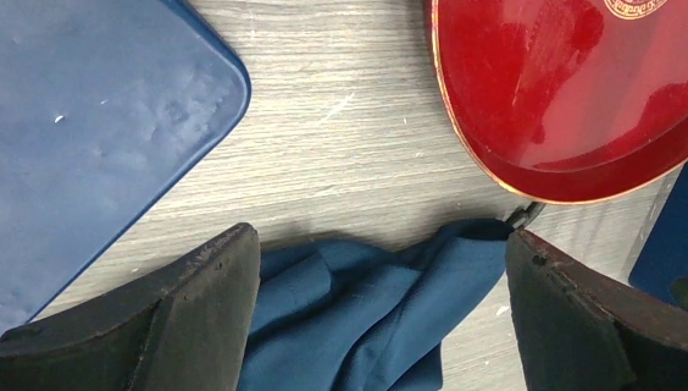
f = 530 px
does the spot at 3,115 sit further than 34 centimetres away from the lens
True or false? False.
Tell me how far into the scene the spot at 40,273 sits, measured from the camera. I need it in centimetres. Looks like 24.6 centimetres.
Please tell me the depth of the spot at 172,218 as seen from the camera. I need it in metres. Around 0.265 metres.
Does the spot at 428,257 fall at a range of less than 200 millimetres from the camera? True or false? False.
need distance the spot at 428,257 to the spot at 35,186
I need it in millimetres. Close to 206 millimetres.
